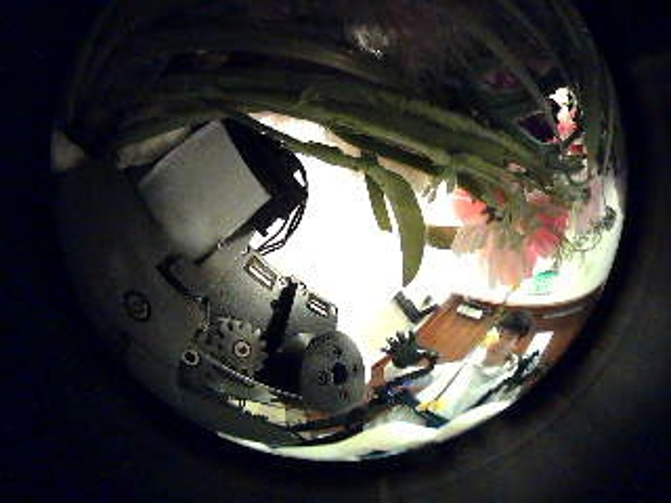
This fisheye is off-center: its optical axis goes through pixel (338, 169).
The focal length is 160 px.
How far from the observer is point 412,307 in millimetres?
1039

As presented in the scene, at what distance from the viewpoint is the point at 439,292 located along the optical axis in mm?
1151

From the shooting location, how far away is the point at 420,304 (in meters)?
1.097
